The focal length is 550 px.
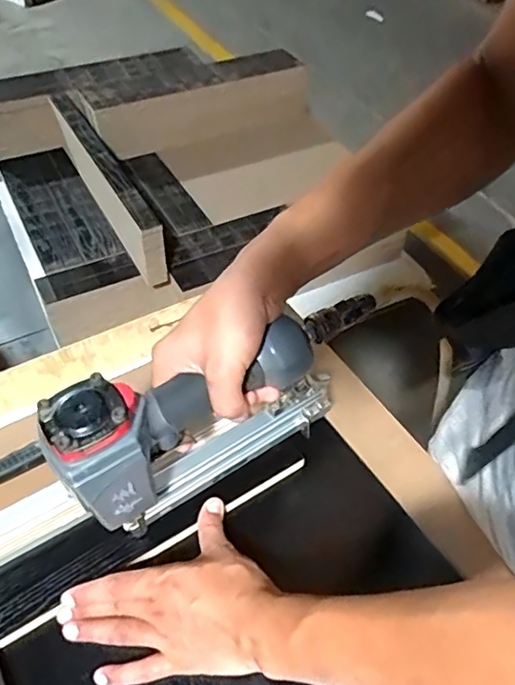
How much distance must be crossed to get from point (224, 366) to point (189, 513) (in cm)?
18.7

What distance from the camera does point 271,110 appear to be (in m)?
2.055

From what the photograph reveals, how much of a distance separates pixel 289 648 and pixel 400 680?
85 millimetres

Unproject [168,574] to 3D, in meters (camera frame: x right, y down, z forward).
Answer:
(-0.068, 0.178, 0.419)

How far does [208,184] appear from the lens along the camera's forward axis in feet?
5.720

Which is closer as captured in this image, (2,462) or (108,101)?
(2,462)

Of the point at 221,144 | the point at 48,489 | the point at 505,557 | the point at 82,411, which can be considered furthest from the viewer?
the point at 221,144

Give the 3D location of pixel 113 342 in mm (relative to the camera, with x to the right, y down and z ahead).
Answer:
(-173, 0, 657)

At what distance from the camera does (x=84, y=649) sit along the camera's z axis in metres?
0.427

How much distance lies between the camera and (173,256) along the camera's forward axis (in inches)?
59.75

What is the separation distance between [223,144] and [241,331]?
181.9 centimetres

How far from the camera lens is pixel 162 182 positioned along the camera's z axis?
5.684ft

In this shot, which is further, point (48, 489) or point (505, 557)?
point (48, 489)

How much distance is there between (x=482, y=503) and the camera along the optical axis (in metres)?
0.478

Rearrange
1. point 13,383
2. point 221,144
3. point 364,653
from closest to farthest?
point 364,653 < point 13,383 < point 221,144

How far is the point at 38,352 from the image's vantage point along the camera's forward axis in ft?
5.518

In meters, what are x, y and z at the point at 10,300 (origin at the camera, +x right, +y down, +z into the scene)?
(-0.812, -0.138, 1.801)

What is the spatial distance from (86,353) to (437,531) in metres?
0.424

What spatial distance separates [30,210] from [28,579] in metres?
1.408

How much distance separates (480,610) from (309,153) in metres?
1.729

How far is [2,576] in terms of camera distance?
449 mm

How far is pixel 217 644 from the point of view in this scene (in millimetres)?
393

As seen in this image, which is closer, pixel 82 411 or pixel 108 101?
pixel 82 411
